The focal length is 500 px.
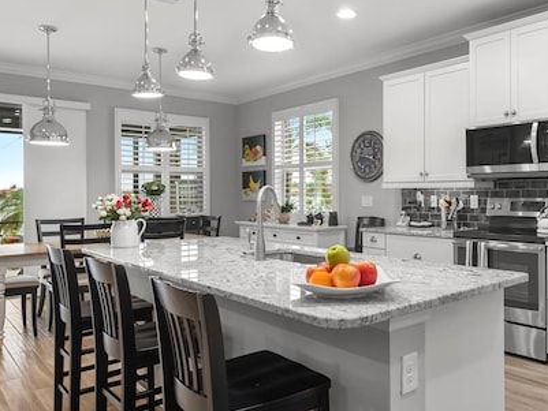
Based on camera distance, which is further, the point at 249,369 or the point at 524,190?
the point at 524,190

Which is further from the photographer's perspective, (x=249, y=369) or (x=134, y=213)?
(x=134, y=213)

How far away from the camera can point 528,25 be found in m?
3.47

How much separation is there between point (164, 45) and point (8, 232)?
4701mm

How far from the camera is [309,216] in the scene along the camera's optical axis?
5941mm

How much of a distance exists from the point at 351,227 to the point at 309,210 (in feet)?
2.76

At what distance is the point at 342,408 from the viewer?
5.57 ft

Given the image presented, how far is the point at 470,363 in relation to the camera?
1808 millimetres

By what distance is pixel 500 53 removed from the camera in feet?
12.0

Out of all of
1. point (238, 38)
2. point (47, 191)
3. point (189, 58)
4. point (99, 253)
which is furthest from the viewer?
point (47, 191)

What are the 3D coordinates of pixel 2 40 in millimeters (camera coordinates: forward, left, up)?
(5196, 2607, 1608)

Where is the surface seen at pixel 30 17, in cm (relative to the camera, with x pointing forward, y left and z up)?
(449, 203, 160)

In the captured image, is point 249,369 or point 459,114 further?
point 459,114

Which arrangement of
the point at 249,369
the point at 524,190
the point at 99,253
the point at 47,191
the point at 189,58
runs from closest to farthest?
the point at 249,369 < the point at 189,58 < the point at 99,253 < the point at 524,190 < the point at 47,191

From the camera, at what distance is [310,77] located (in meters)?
6.22

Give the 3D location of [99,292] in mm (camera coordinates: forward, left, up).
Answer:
(2359, 772, -391)

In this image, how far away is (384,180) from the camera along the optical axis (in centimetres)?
485

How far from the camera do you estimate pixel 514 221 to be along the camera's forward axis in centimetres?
394

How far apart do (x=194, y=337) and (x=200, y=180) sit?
6042mm

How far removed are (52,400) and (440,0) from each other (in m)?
3.83

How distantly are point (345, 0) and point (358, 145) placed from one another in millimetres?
1985

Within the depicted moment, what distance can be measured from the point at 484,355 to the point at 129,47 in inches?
184

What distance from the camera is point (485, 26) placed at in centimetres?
413
